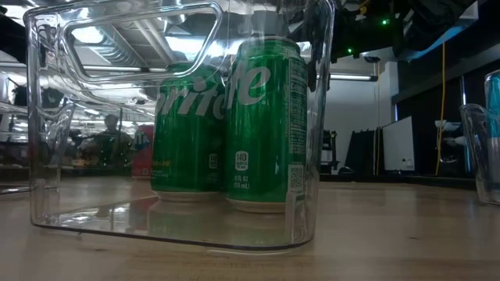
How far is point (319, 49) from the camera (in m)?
0.48
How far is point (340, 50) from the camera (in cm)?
45.4
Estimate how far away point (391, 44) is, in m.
0.42
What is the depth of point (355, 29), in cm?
43.0
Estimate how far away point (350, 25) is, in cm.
43.7
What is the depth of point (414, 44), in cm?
42.6
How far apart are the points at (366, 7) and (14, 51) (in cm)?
52.7
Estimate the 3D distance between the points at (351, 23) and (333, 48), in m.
0.05
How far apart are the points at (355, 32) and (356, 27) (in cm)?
0.8
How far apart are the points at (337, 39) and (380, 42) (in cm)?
6.7
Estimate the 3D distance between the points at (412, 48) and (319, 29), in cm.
17.3
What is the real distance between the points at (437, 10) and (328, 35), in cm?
15.7
